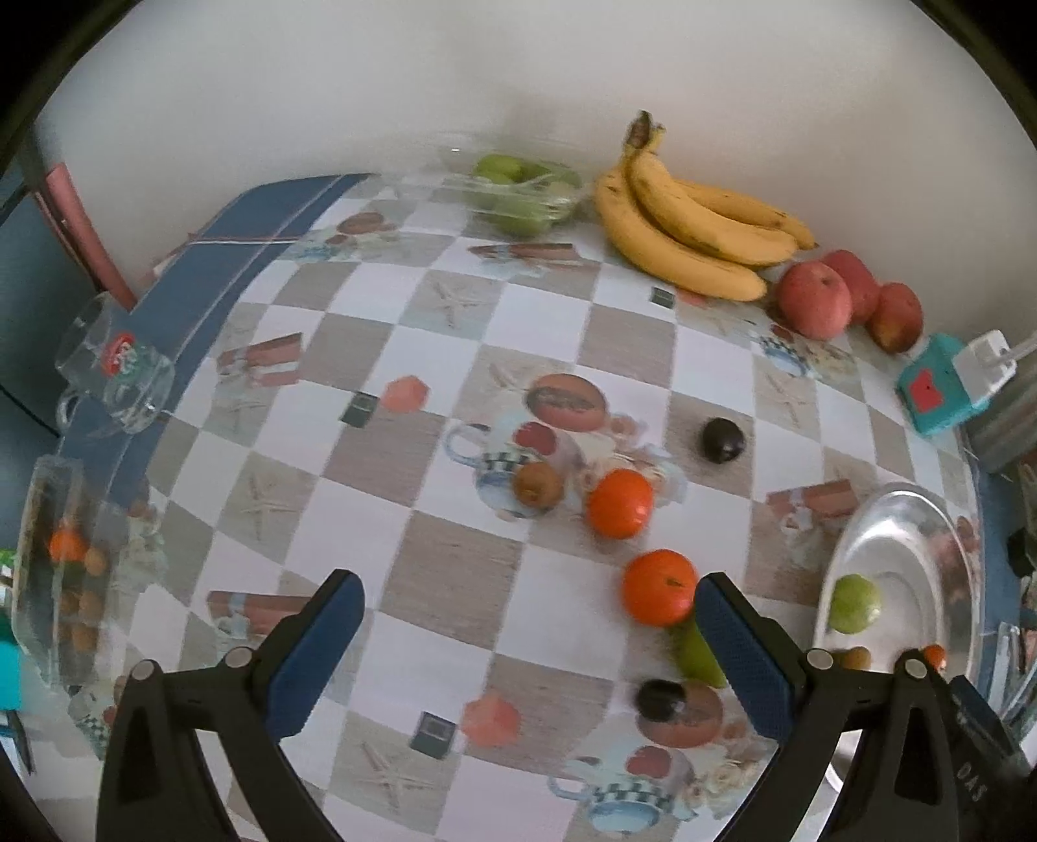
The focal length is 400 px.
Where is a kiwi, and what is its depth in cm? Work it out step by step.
Position in the image: (536, 484)
Edges: (519, 467), (555, 505)
Size in the image = √((555 - 519)² + (505 - 467)²) = 52 px
Real size ≈ 2.8 cm
Depth = focal length × real size / size in the image = 400 × 2.8 / 52 = 21.5 cm
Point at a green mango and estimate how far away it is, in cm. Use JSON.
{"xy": [697, 655], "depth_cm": 16.5}
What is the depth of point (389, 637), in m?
0.189
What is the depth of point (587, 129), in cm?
30.7
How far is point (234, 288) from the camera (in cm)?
30.4
